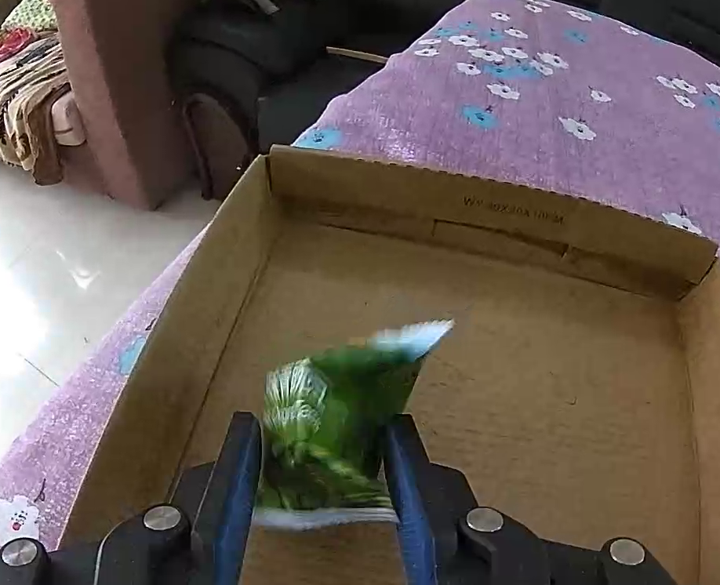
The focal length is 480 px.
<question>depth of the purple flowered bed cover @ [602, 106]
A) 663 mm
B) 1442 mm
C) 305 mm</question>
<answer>C</answer>
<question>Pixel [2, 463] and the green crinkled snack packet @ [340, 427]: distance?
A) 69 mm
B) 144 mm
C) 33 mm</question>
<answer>B</answer>
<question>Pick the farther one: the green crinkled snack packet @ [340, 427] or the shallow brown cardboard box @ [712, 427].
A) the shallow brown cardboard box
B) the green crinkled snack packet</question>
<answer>A</answer>
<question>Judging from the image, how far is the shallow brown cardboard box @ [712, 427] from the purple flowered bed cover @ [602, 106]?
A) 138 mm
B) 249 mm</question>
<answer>B</answer>
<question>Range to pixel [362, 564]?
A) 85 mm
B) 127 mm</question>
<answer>B</answer>
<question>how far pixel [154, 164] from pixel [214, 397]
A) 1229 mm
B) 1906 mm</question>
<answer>A</answer>
